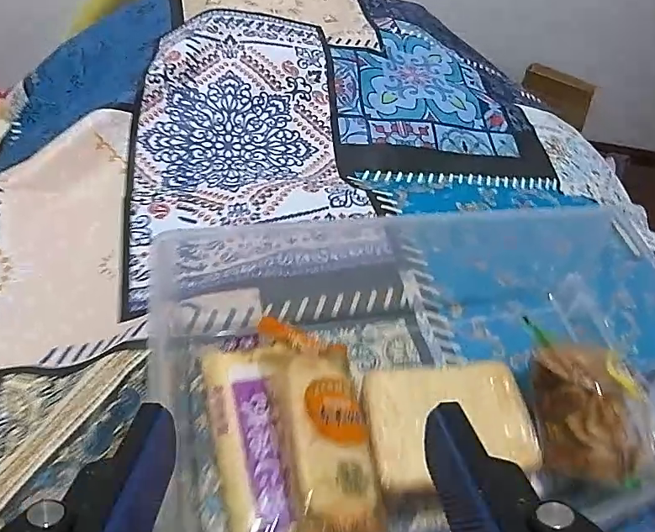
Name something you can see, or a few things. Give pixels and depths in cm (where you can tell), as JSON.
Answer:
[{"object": "purple-labelled packet", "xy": [248, 445], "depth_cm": 20.2}, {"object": "orange-ended biscuit packet", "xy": [332, 454], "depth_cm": 18.1}, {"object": "clear plastic box", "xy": [513, 252]}, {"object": "pale cracker block", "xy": [409, 417], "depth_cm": 20.4}, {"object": "bed", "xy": [219, 118], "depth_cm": 40.8}]

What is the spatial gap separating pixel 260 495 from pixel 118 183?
263 millimetres

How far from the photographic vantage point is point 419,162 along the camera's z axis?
44.8 cm

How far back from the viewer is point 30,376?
0.806 feet

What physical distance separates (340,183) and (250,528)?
0.922ft

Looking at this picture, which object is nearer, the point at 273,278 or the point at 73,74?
the point at 273,278

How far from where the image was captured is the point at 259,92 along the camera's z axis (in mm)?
427

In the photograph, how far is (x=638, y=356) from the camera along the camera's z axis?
28.8cm

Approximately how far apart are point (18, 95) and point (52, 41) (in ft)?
2.518

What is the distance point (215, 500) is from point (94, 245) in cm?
19.4

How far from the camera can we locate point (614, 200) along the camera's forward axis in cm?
49.9

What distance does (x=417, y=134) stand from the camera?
0.457 m

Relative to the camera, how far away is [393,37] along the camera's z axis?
516 millimetres

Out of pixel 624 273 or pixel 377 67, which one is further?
pixel 377 67

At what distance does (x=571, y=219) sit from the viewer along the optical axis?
0.266 metres

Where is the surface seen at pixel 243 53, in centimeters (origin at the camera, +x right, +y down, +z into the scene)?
(-7.4, -19.2, 43.3)

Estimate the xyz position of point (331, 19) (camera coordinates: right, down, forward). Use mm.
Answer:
(7, -262, 506)

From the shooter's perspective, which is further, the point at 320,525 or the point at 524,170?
the point at 524,170
